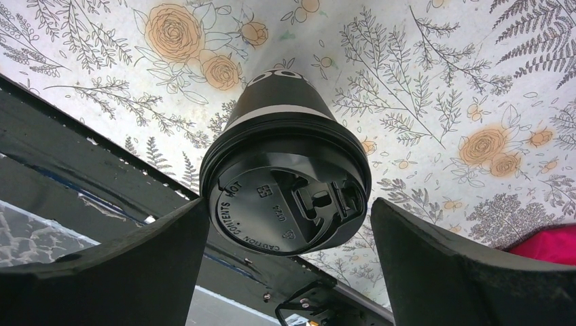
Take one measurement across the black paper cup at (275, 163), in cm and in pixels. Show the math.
True size ≈ 7.9 cm
Opposite edges: (223, 132), (364, 217)
Size in pixels = √((364 − 223)² + (217 − 132)²) = 165 px
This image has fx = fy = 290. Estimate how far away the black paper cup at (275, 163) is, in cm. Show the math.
Distance = focal length × true size / size in pixels = 290 × 7.9 / 165 = 13.9 cm
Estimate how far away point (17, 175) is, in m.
0.267
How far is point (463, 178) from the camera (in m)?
0.307
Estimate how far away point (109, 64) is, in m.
0.219
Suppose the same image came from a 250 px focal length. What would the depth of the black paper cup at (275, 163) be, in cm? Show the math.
Distance = focal length × true size / size in pixels = 250 × 7.9 / 165 = 12.0 cm
